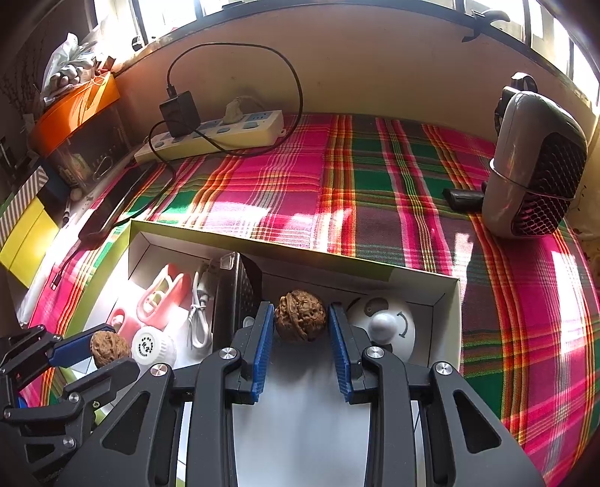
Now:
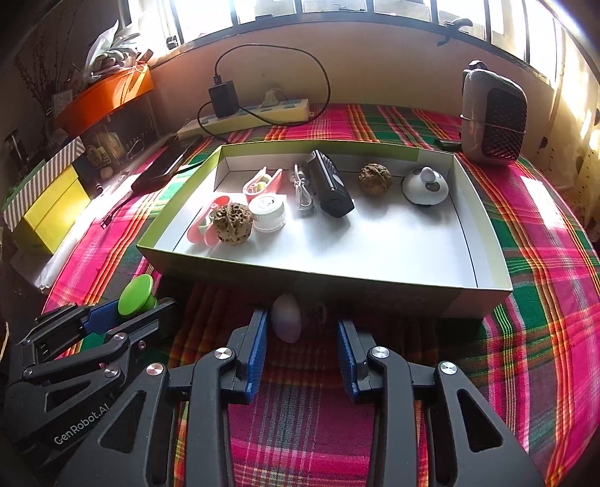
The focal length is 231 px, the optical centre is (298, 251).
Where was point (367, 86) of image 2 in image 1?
[364, 91]
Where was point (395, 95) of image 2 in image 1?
[401, 104]
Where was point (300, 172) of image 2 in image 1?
[200, 288]
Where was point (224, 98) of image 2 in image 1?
[178, 116]
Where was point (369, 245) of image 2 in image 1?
[262, 426]
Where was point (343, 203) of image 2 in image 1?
hidden
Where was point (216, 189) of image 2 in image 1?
[131, 275]
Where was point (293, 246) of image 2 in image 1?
hidden
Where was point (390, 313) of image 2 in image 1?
out of view
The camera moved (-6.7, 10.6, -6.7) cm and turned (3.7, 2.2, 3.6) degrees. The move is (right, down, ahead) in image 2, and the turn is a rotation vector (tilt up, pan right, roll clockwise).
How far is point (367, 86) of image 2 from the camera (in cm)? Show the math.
In image 1: (364, 91)
Lens distortion: too large to triangulate
Depth ~ 37.3 cm
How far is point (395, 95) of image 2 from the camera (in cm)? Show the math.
In image 1: (401, 104)
Lens distortion: too large to triangulate
Depth ~ 37.5 cm
